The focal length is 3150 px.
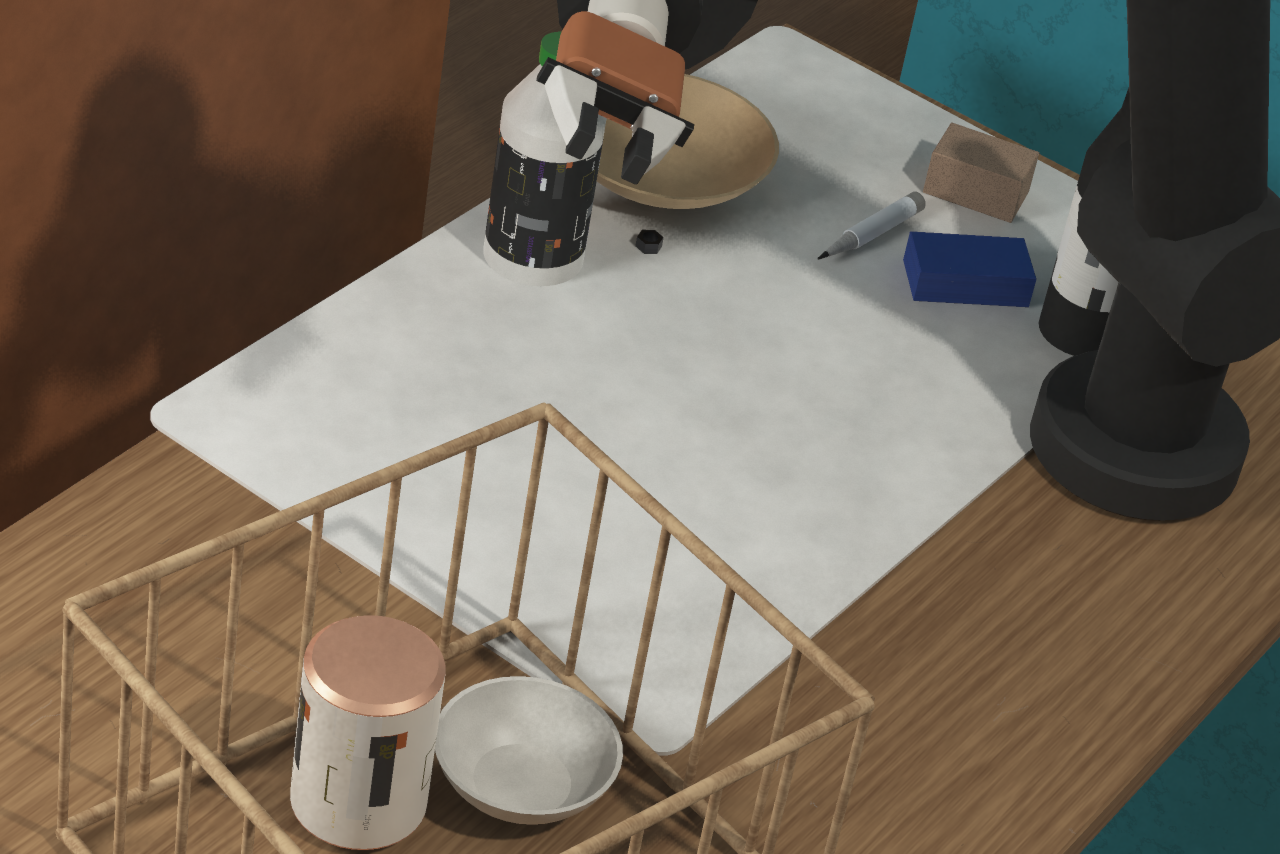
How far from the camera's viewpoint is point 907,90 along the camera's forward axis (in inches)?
91.62

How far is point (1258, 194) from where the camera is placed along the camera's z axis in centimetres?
186.3

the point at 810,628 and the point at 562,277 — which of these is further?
the point at 562,277

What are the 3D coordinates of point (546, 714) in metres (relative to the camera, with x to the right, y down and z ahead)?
(-0.052, 0.160, 1.756)

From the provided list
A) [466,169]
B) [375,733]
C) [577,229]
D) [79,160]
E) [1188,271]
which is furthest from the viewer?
[466,169]

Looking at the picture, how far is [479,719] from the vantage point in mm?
1746

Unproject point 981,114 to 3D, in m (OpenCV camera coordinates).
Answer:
(0.283, -0.259, 2.611)

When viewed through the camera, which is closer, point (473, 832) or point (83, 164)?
point (473, 832)

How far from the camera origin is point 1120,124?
201.3 cm

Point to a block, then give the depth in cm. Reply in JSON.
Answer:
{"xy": [969, 269], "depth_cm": 212.1}

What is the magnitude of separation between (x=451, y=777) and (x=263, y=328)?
988mm

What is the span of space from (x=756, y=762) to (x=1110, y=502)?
0.517m

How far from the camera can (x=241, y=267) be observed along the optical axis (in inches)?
99.96

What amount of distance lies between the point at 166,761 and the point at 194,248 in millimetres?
824

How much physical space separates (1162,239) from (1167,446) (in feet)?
0.526

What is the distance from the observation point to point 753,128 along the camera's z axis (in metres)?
2.215

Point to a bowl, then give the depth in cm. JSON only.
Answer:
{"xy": [527, 749], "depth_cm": 175.1}

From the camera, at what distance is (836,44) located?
4.020 meters

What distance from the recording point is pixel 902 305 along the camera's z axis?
212.3 centimetres
